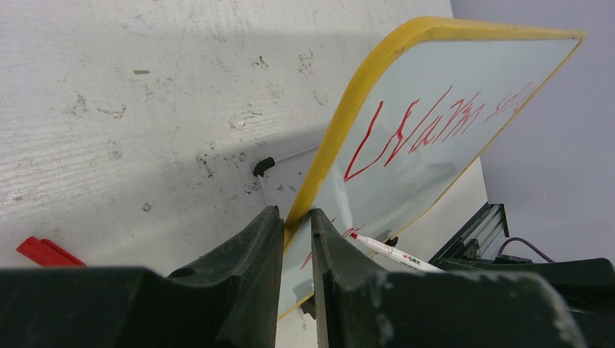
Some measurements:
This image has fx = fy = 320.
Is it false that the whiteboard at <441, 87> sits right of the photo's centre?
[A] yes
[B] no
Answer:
[B]
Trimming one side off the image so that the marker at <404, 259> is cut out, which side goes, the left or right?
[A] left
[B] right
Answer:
[B]
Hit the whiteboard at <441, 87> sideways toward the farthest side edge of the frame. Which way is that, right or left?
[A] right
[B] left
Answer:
[B]
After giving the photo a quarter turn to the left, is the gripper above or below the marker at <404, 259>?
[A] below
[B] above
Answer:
[A]
